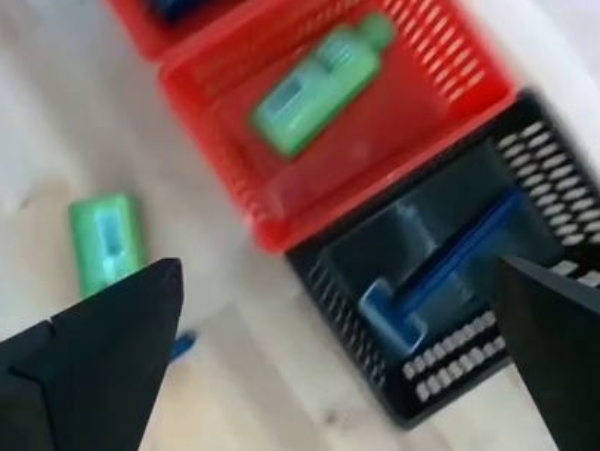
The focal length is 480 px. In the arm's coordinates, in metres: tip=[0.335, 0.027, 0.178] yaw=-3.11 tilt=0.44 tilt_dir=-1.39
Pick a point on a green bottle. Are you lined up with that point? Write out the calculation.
Green bottle: at (331, 76)
Where the gripper would land: (341, 254)
Offset right in the picture ≈ -0.005 m
Offset up in the picture ≈ 0.101 m
Picture right, in the arm's axes = (cos(yaw), sin(yaw)) = (cos(-3.11), sin(-3.11)) = (-1.000, -0.032)
Picture up, in the arm's axes = (-sin(yaw), cos(yaw)) = (0.032, -1.000)
Move = offset right * picture right + offset up * picture up = -0.005 * (-1.000, -0.032) + 0.101 * (0.032, -1.000) = (0.008, -0.101) m
Goal = tip + move = (0.335, 0.027) + (0.008, -0.101) = (0.343, -0.074) m
Length of the move = sqrt(0.008^2 + (-0.101)^2) = 0.101 m
Lined up (within 0.02 m)? 0.101 >= 0.02, so no
